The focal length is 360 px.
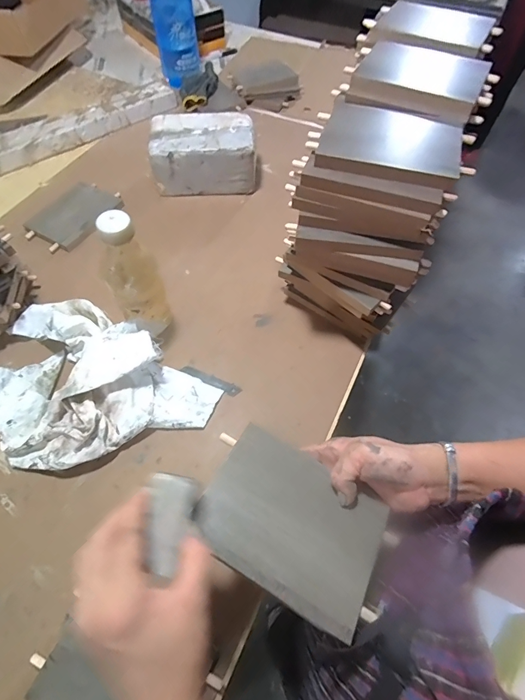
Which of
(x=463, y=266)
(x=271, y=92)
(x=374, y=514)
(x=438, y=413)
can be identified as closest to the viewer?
(x=374, y=514)

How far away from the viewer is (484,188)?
6.730 feet

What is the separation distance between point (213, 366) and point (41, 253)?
402 mm

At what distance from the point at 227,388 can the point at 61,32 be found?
3.691ft

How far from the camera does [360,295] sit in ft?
1.62

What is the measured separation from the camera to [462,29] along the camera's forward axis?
57.9 cm

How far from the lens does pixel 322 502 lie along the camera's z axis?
327 mm

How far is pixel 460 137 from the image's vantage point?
415mm

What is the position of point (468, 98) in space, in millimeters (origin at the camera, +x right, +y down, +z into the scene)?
(244, -299, 431)

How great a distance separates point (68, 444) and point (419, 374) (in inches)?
54.31

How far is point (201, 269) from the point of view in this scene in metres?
0.68

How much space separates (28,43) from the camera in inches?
35.31

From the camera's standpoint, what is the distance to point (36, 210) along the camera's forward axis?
73.0 cm

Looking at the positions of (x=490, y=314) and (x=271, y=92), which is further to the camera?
(x=490, y=314)

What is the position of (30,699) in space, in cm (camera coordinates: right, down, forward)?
(-22.7, 34.3, 35.7)

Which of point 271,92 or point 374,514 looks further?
point 271,92

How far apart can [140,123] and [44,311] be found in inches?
23.98

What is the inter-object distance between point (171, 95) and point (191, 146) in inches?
14.46

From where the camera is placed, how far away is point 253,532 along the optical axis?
303 millimetres

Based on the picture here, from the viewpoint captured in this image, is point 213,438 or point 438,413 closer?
point 213,438

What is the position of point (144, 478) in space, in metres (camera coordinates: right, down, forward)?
(-0.154, 0.167, 0.472)

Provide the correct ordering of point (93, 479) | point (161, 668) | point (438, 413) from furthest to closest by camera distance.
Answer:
point (438, 413) → point (93, 479) → point (161, 668)

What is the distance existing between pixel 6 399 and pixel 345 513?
476mm
